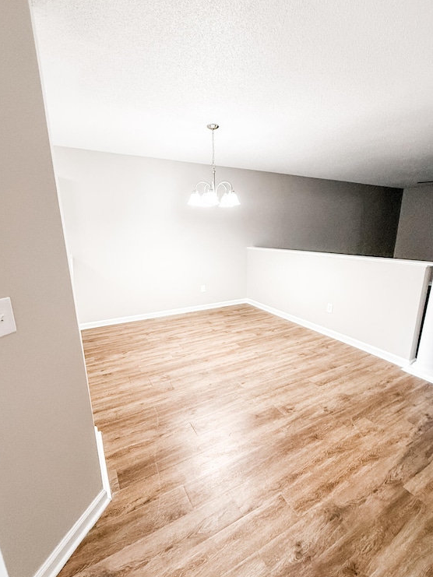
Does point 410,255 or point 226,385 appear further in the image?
point 410,255

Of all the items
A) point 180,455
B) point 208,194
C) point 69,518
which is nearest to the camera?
point 69,518

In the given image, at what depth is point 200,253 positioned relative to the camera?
447cm

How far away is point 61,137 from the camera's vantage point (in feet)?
10.0

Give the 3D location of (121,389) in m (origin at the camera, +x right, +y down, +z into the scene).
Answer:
(-0.89, 0.96, 2.33)

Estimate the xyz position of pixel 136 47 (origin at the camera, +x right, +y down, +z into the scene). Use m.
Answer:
(-0.47, -1.43, 1.56)

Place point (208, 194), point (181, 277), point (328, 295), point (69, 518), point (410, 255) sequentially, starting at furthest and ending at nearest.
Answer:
point (410, 255)
point (181, 277)
point (328, 295)
point (208, 194)
point (69, 518)

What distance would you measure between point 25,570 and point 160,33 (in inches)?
101

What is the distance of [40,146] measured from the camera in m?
0.94

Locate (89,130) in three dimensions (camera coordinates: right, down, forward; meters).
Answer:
(-1.37, -1.71, 2.83)

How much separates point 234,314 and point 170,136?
2.77 metres

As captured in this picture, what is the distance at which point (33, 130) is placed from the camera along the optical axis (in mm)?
921

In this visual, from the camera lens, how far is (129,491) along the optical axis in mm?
1389

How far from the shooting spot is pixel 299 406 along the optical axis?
2.07 meters

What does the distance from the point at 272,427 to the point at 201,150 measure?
3.45 metres

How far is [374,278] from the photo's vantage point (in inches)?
113

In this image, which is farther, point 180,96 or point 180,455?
point 180,96

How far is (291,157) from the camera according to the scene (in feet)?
12.5

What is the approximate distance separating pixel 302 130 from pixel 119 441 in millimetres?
3396

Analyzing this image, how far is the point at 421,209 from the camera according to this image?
6486mm

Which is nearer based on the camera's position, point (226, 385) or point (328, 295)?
point (226, 385)

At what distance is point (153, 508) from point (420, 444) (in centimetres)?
181

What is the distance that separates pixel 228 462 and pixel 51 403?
44.4 inches
